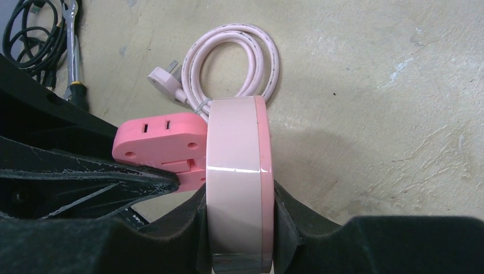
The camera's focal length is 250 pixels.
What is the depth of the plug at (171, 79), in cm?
25.7
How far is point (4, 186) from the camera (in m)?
0.12
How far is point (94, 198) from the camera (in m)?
0.15
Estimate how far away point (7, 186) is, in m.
0.12
